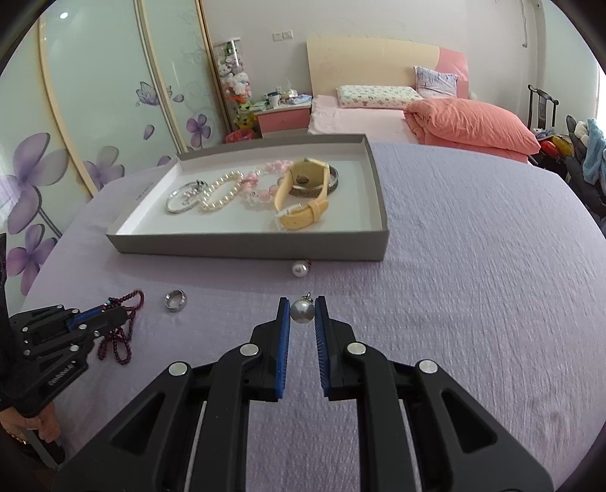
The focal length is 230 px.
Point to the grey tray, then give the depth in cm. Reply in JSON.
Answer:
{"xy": [246, 246], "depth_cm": 19.3}

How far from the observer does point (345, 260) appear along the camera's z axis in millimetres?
194

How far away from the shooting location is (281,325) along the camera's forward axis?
0.307 feet

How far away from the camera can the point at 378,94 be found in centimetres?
139.2

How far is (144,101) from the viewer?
3.210 feet

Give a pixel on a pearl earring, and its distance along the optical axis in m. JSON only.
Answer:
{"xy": [302, 312], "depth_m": 0.119}

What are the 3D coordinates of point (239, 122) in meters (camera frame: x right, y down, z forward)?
(-0.574, -1.129, 1.864)

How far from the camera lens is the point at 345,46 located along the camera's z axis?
4.569 feet

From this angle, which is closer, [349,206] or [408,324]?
[408,324]

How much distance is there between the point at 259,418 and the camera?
117 millimetres

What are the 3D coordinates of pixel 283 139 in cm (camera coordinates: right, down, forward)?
(-2.9, -16.1, 32.5)

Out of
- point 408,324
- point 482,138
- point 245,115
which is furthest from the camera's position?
point 245,115

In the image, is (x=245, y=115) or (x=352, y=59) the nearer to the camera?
(x=352, y=59)

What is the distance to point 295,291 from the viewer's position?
180 mm

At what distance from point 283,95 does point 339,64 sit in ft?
1.841

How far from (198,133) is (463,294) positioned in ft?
6.449

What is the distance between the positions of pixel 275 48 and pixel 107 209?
201.3 cm

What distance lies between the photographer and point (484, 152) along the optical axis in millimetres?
790

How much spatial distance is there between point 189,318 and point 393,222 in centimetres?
20.8
